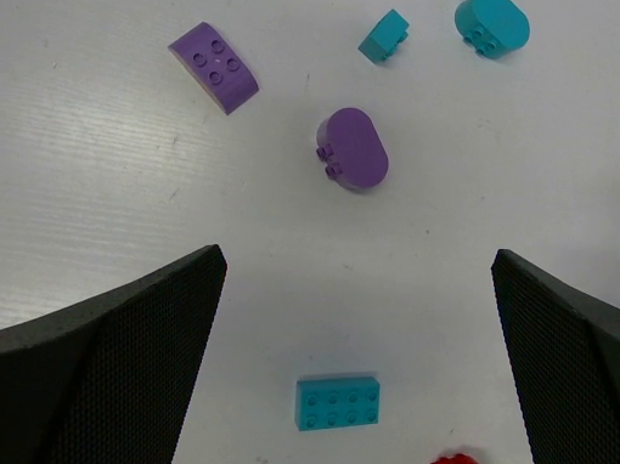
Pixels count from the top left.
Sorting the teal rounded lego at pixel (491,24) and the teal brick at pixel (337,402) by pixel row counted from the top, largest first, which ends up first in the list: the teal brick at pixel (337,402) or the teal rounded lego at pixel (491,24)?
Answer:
the teal brick
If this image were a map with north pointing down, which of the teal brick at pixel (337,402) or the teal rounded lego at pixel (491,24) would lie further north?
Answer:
the teal brick
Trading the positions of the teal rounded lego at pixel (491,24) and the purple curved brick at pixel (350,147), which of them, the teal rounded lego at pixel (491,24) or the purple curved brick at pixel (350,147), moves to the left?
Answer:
the teal rounded lego
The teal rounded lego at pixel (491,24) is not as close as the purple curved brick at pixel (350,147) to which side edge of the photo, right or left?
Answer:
left
